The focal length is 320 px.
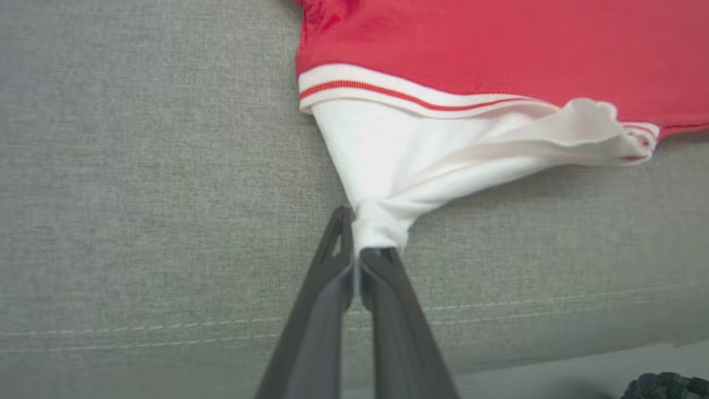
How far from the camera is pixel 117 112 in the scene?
0.133m

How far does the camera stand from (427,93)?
15.4 cm

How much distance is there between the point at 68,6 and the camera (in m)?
0.143

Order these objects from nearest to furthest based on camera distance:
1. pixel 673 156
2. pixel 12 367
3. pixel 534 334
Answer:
1. pixel 12 367
2. pixel 534 334
3. pixel 673 156

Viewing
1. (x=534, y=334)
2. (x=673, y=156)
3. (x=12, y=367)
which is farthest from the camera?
(x=673, y=156)

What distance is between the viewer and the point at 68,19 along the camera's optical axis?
0.141 meters

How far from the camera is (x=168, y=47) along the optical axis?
0.146 metres

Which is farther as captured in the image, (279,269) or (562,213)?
(562,213)

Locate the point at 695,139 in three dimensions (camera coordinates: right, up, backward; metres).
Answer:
(0.208, 0.036, -0.192)

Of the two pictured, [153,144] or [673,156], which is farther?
[673,156]

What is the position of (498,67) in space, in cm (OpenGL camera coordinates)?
(7.7, 7.0, -17.0)

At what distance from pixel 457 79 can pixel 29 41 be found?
0.674ft

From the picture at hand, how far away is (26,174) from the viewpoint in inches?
4.77

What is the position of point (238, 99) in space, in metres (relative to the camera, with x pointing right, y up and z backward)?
(-0.054, 0.047, -0.145)

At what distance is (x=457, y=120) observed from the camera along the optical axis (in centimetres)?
15.3

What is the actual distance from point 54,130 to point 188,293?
9.1 cm

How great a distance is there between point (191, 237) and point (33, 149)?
0.077m

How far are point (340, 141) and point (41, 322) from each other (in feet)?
0.453

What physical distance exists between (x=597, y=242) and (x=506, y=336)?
0.068 m

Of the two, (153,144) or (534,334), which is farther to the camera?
(534,334)

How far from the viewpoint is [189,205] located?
131 mm

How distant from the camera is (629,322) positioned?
165 mm

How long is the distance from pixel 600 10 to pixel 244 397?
29.0cm
